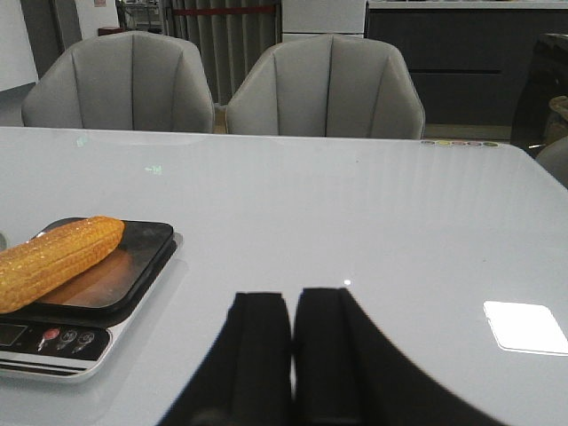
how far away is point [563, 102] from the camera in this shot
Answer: 59.7 inches
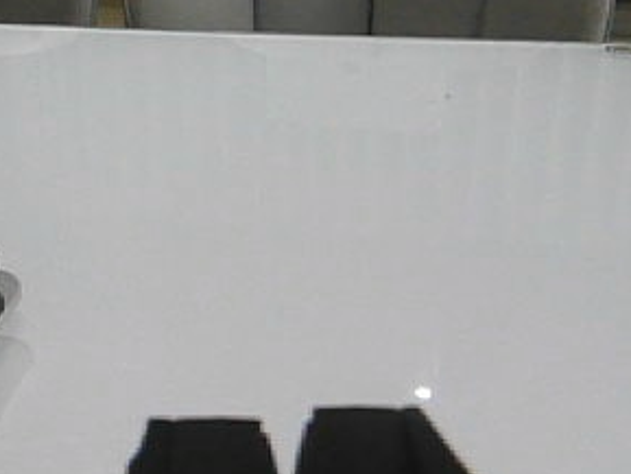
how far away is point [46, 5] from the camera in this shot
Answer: 42.8 inches
